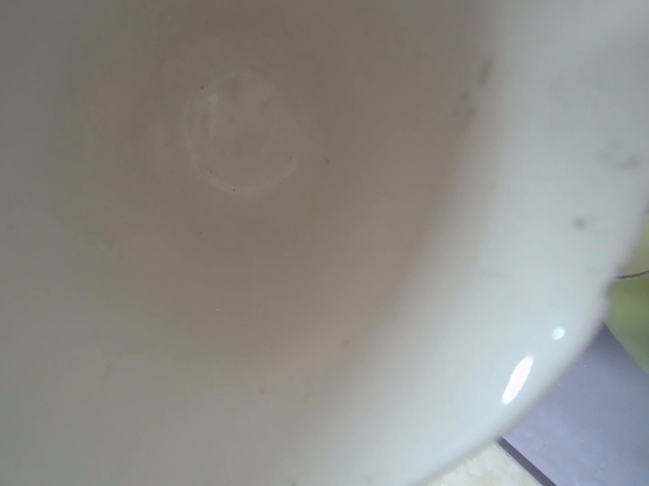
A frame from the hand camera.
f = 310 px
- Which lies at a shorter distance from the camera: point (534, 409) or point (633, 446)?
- point (633, 446)
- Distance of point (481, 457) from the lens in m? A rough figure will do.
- 0.32 meters
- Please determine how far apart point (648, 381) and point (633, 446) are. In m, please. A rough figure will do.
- 0.05 meters
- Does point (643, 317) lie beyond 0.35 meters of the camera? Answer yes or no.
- no
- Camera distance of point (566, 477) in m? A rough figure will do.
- 0.27 meters
